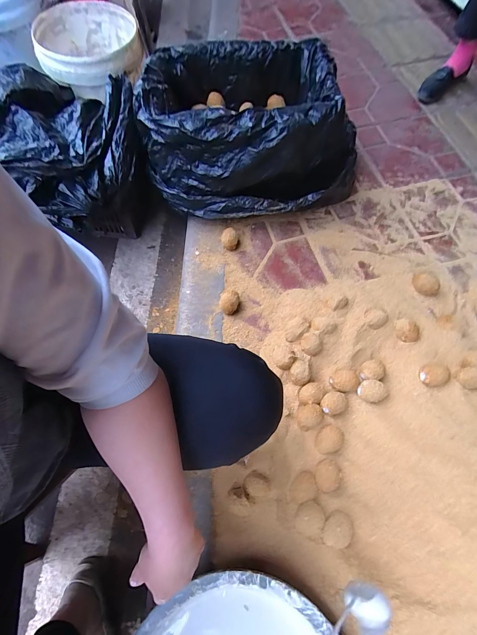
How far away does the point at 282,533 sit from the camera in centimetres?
53.3

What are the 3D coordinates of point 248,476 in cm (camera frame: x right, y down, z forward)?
(2.0, 34.1, 57.3)

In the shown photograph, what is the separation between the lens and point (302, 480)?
0.576 meters

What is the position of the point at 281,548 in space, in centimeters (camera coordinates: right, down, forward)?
(8.5, 46.4, 52.5)

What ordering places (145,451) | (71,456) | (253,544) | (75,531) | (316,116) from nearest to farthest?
(145,451), (71,456), (253,544), (75,531), (316,116)

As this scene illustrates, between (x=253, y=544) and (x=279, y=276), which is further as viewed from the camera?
(x=279, y=276)

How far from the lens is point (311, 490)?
560 mm

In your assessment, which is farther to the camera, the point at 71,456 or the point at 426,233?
the point at 426,233

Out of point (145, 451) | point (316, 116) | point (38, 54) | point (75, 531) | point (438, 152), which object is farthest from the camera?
point (438, 152)

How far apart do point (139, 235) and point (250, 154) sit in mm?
469

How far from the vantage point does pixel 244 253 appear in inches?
35.48

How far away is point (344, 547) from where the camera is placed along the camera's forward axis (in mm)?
496

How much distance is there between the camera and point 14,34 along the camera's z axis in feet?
3.270

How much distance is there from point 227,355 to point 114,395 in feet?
0.501

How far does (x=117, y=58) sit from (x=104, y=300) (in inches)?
38.91

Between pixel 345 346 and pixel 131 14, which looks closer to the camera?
pixel 345 346

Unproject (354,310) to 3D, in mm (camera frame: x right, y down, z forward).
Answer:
(299, -5, 787)

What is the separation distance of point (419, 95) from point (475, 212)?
616 millimetres

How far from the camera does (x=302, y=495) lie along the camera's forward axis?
0.554 meters

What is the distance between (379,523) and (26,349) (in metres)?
0.646

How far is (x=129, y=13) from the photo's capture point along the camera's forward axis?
964 mm

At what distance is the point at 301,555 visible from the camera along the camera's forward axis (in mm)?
511

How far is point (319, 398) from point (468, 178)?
1.028 meters
